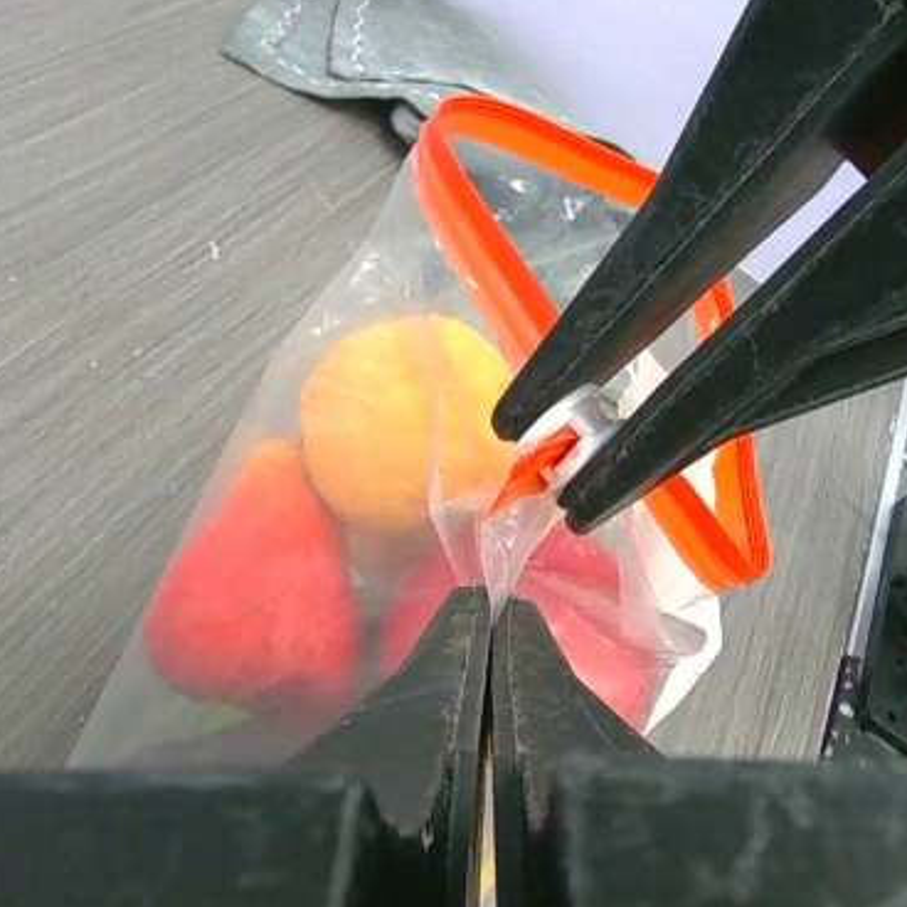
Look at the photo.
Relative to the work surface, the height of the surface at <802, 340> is 28 centimeters.
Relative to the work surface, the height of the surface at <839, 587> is 0 centimeters.
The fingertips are 22 centimeters off the work surface.
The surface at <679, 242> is 28 centimeters above the work surface.
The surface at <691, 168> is 29 centimeters above the work surface.
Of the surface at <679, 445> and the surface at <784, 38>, the surface at <679, 445> is lower.
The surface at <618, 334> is 27 centimeters above the work surface.
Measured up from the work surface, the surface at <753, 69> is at 30 centimeters.
